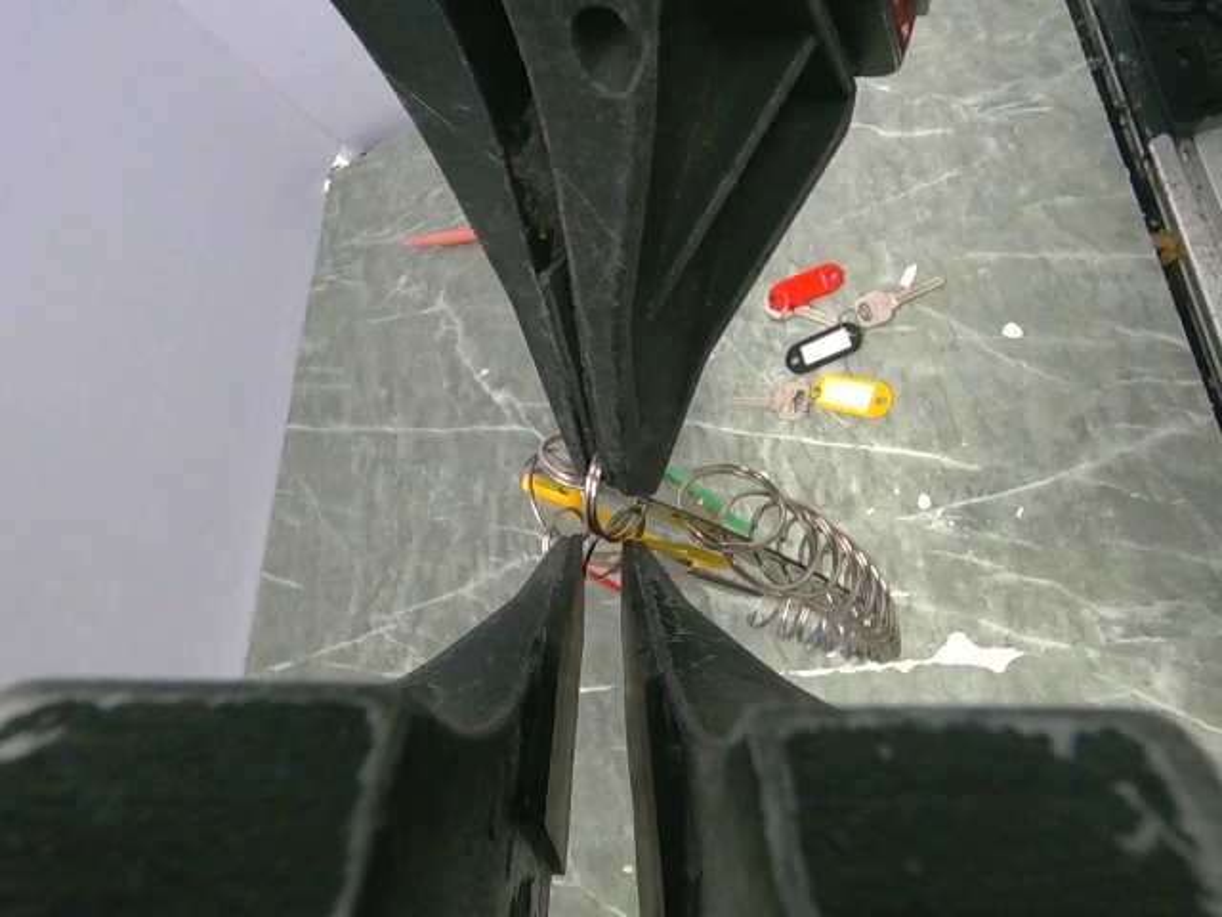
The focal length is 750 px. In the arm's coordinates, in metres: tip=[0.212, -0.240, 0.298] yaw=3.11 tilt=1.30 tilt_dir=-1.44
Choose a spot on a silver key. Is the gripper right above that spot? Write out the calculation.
Silver key: pixel (875, 306)
Spot straight below the gripper: (910, 686)
Offset right in the picture: about 0.010 m (measured parallel to the ground, though from here the point appears left of the landing spot)
Offset up in the picture: about 0.221 m
Picture right, in the arm's axes = (cos(yaw), sin(yaw)) = (cos(3.11), sin(3.11)) = (-1.000, 0.032)
Picture up, in the arm's axes = (-sin(yaw), cos(yaw)) = (-0.032, -1.000)
Move = offset right * picture right + offset up * picture up = 0.010 * (-1.000, 0.032) + 0.221 * (-0.032, -1.000) = (-0.017, -0.221) m
Goal = tip + move = (0.212, -0.240) + (-0.017, -0.221) = (0.195, -0.461) m
Distance to move = sqrt((-0.017)^2 + (-0.221)^2) = 0.222 m
Lined up (within 0.02 m)? 0.222 >= 0.02, so no
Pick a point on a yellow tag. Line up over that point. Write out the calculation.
Yellow tag: pixel (837, 392)
Spot straight below the gripper: (910, 686)
Offset right in the picture: about -0.018 m
Offset up in the picture: about 0.170 m
Picture right, in the arm's axes = (cos(yaw), sin(yaw)) = (cos(3.11), sin(3.11)) = (-1.000, 0.032)
Picture up, in the arm's axes = (-sin(yaw), cos(yaw)) = (-0.032, -1.000)
Move = offset right * picture right + offset up * picture up = -0.018 * (-1.000, 0.032) + 0.170 * (-0.032, -1.000) = (0.013, -0.171) m
Goal = tip + move = (0.212, -0.240) + (0.013, -0.171) = (0.225, -0.411) m
Distance to move = sqrt(0.013^2 + (-0.171)^2) = 0.171 m
Lined up to begin with (within 0.02 m)? 0.171 >= 0.02, so no
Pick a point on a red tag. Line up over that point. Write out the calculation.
Red tag: pixel (821, 281)
Spot straight below the gripper: (910, 686)
Offset right in the picture: about -0.020 m
Offset up in the picture: about 0.250 m
Picture right, in the arm's axes = (cos(yaw), sin(yaw)) = (cos(3.11), sin(3.11)) = (-1.000, 0.032)
Picture up, in the arm's axes = (-sin(yaw), cos(yaw)) = (-0.032, -1.000)
Move = offset right * picture right + offset up * picture up = -0.020 * (-1.000, 0.032) + 0.250 * (-0.032, -1.000) = (0.012, -0.251) m
Goal = tip + move = (0.212, -0.240) + (0.012, -0.251) = (0.224, -0.491) m
Distance to move = sqrt(0.012^2 + (-0.251)^2) = 0.251 m
Lined up to begin with (within 0.02 m)? 0.251 >= 0.02, so no
